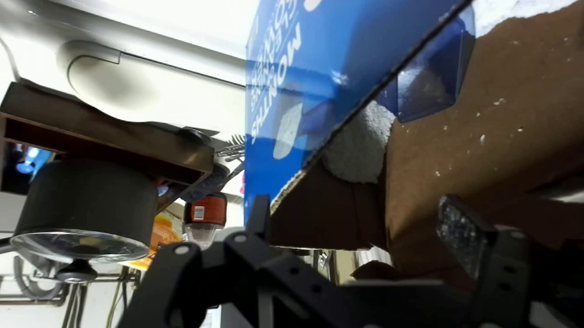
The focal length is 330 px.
est. distance pixel 446,138 to pixel 556,216 (cm): 10.5
distance camera to pixel 81,277 (cm): 49.7
larger camera distance pixel 169,75 or pixel 556,216: pixel 169,75
pixel 446,138 observed depth (cm): 28.9
pixel 127,79 camera depth (cm): 42.6
